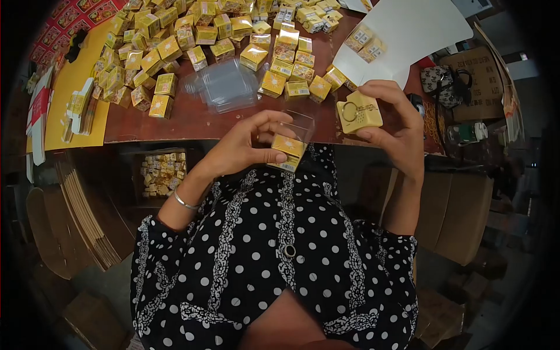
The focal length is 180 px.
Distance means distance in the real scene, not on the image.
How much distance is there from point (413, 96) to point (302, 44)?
0.367 meters

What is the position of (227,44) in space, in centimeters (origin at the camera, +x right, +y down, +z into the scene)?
(-12.2, -29.5, 34.3)

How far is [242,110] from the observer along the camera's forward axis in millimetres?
390

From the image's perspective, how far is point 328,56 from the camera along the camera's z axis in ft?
1.383

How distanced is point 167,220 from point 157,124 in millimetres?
233

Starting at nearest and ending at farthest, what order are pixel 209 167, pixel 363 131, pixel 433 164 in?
pixel 363 131 < pixel 209 167 < pixel 433 164

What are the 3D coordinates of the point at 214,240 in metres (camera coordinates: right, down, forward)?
(-0.084, 0.094, 0.210)

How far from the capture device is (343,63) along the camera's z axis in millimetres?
431

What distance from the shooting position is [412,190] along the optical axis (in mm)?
236

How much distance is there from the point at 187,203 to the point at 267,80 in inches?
11.72

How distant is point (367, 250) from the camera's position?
235 millimetres

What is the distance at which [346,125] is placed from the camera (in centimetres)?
20.9

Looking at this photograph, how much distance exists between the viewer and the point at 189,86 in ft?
1.177

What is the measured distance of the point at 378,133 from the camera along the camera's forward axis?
0.622ft

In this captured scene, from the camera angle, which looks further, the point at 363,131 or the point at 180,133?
the point at 180,133

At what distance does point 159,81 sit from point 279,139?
32.6cm

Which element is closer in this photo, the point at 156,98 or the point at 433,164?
the point at 156,98

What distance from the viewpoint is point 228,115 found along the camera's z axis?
1.267 feet

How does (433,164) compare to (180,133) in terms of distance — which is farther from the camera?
(433,164)

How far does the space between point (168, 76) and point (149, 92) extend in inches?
2.74

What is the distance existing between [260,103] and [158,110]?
0.788 feet

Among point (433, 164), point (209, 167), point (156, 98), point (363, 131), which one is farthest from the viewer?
point (433, 164)

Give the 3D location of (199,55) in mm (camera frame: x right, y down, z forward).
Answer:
(-180, -255, 320)
